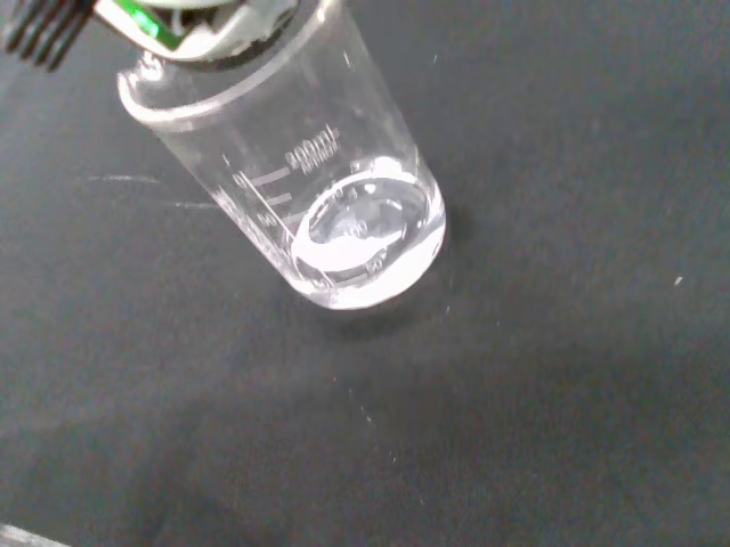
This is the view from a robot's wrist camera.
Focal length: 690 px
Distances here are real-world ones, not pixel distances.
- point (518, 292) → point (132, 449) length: 144 mm
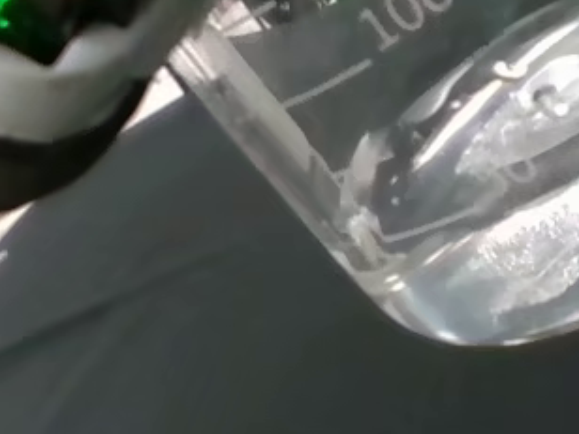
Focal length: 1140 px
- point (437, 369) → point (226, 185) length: 292 mm
